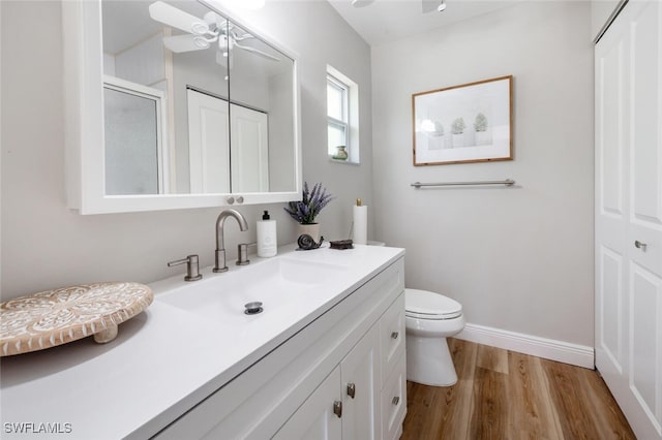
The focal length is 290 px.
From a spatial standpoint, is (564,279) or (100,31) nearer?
(100,31)

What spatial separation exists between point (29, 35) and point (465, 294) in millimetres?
2548

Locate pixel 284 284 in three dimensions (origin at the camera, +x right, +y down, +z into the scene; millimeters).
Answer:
(-190, 267, 1196)

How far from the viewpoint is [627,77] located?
1352 millimetres

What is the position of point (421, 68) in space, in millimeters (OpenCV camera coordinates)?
(720, -1206, 2309)

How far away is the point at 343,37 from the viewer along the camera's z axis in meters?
2.12

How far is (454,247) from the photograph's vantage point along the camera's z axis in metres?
2.26

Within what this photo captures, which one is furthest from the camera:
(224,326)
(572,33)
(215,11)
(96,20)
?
(572,33)

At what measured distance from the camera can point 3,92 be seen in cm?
65

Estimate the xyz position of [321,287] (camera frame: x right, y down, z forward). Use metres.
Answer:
(-0.03, 0.21, 0.89)

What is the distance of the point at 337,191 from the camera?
2.05 m

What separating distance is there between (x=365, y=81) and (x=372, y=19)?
1.43ft

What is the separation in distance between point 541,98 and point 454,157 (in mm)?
626

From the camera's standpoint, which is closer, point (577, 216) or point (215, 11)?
point (215, 11)

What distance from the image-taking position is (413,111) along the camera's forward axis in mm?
2350

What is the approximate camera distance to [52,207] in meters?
0.73

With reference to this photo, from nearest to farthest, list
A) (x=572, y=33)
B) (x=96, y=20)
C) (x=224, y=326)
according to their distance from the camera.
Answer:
(x=224, y=326), (x=96, y=20), (x=572, y=33)

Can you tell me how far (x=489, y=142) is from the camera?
6.77ft

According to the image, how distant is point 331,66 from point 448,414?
7.19 feet

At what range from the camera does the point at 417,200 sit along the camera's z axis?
2.38 m

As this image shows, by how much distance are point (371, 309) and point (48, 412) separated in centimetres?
87

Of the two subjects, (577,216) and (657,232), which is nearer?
(657,232)

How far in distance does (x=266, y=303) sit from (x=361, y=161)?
1609 mm
